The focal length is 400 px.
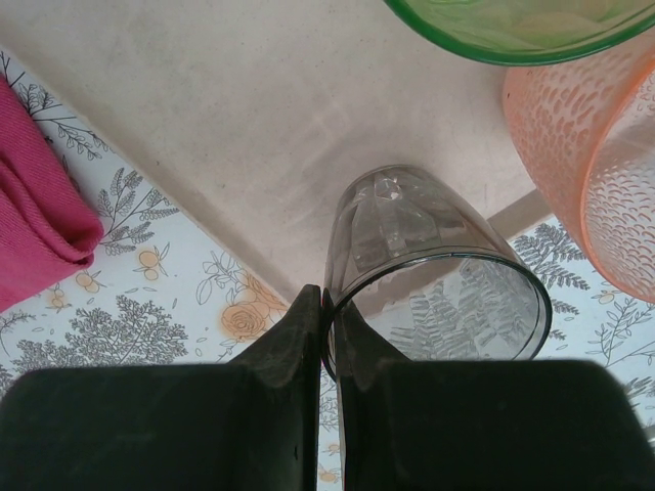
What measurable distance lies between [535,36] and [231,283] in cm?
19.4

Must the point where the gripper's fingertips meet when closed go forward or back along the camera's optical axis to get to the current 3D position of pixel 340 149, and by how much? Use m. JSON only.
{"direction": "forward", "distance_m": 0.037}

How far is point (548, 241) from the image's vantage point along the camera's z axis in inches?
8.18

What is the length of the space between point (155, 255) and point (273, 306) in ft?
0.24

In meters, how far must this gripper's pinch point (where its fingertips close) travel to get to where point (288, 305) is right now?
0.09

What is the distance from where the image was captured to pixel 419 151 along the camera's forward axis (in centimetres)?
18.4

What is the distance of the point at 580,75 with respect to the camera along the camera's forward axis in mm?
93

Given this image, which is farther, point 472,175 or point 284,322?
point 472,175

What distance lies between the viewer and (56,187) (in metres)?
0.20

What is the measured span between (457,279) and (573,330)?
134 millimetres

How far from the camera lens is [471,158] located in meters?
0.18

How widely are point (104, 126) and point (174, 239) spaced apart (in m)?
0.07

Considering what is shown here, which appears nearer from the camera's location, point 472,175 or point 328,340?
point 328,340

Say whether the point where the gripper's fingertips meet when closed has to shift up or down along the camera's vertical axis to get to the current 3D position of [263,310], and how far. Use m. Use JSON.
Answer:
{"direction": "down", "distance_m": 0.020}

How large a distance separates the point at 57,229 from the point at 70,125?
5.2 cm

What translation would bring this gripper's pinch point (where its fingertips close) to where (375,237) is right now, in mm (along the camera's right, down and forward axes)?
(15, -21, -21)

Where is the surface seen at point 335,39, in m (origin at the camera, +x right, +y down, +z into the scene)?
(0.005, -0.084, 0.163)

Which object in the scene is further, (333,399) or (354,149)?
(333,399)

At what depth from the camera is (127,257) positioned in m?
0.23

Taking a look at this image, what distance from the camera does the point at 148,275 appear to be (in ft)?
0.78

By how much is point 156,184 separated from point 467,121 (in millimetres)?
152

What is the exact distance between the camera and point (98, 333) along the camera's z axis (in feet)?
0.87

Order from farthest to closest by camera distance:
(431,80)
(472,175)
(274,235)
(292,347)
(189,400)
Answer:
1. (274,235)
2. (472,175)
3. (431,80)
4. (292,347)
5. (189,400)

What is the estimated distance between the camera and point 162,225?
0.22m

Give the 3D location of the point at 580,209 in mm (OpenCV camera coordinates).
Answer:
(58, -8, 90)

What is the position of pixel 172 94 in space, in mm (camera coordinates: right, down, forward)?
(-68, -68, 178)

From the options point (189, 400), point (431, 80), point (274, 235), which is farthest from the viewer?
point (274, 235)
